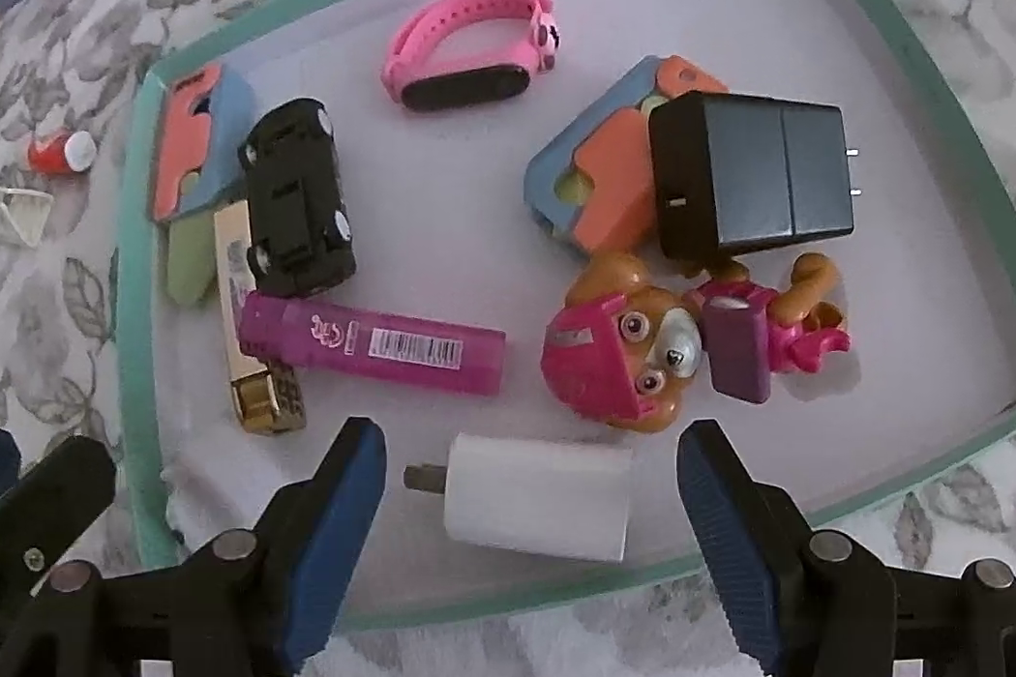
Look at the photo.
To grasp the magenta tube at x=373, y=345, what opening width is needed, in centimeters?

2.0 centimeters

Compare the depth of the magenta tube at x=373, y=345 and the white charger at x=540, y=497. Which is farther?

The magenta tube

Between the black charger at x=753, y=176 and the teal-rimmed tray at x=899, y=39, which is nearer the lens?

The black charger

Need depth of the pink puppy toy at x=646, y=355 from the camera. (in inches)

5.6 inches

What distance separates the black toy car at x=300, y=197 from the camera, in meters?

0.182 meters

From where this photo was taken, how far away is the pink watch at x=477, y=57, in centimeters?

19.8 centimeters

